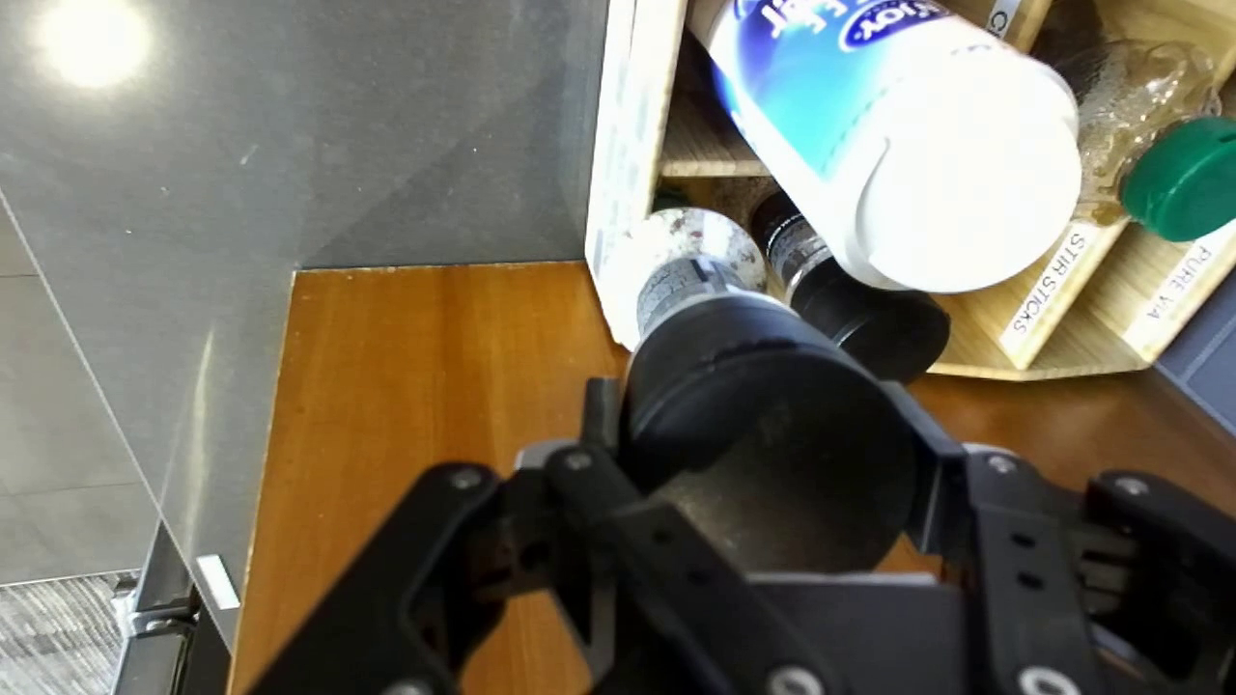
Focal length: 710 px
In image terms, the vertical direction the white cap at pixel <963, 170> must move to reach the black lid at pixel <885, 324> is down.
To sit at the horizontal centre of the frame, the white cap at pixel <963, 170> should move left.
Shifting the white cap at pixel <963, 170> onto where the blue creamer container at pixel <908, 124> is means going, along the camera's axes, 1.6cm to the left, 1.2cm up and 0.2cm back.
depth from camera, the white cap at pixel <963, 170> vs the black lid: closer
